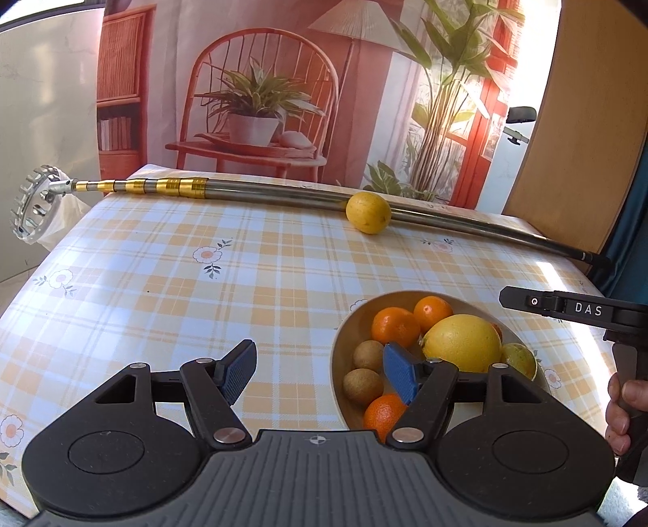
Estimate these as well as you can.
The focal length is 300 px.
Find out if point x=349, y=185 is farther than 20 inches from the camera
yes
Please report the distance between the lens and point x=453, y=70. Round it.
That's 25 inches.
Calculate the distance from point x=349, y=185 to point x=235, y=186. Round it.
Somewhere around 20 inches.
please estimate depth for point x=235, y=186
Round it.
Somewhere near 16 inches.
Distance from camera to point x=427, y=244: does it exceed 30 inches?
no
